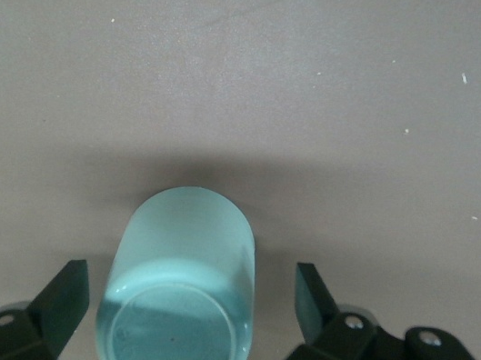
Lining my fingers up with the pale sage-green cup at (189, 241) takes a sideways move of 0.1 cm left.
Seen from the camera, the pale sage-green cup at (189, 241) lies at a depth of 14.0 cm.
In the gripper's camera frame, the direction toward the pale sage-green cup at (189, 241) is up.
